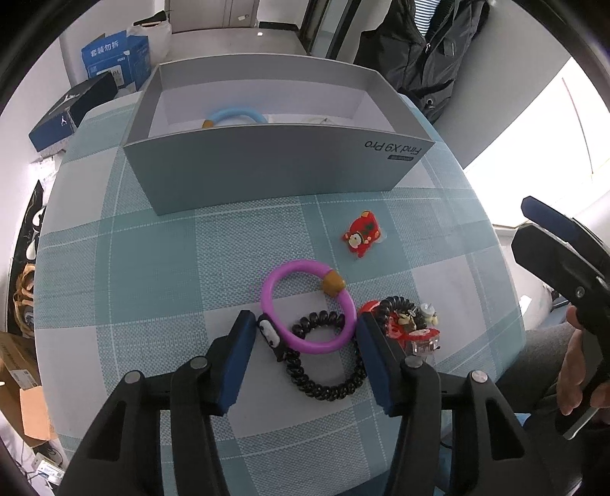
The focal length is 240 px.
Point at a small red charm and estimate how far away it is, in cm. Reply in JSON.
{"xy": [363, 233], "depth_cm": 14.3}
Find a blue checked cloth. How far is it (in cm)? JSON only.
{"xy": [134, 288], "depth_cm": 10.9}
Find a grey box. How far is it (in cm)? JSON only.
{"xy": [369, 140], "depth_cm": 11.5}
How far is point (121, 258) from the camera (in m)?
0.112
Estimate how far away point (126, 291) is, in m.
0.107
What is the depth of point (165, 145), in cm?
8.1
